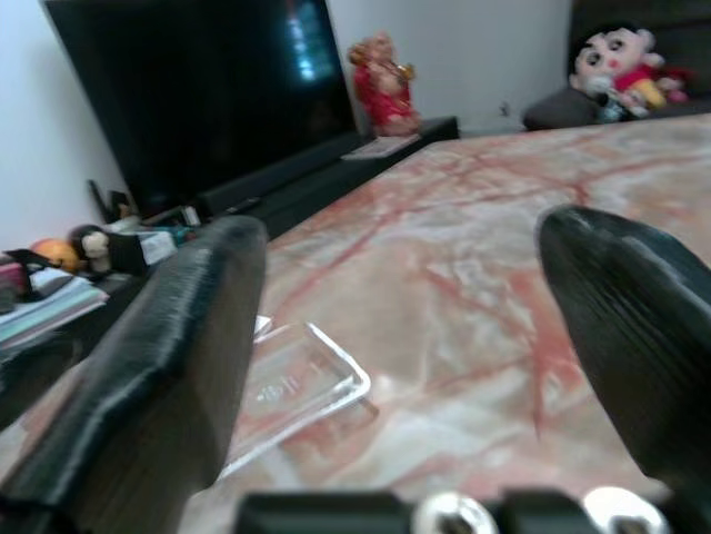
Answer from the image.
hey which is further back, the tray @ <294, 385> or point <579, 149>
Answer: Point <579, 149> is deeper.
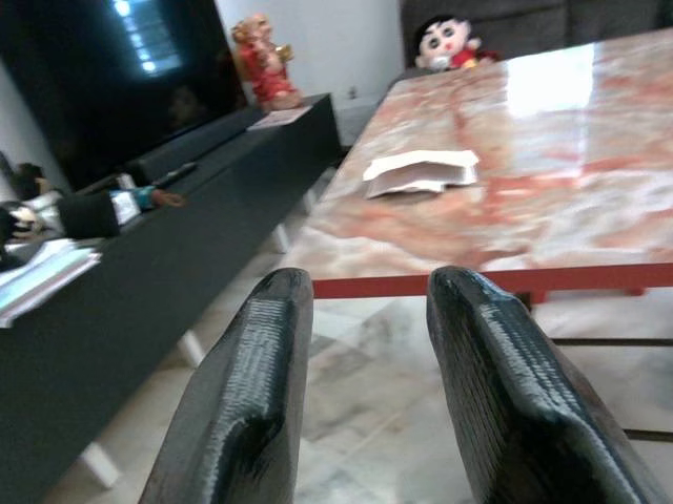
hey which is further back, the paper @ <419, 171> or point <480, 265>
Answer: The paper @ <419, 171> is deeper.
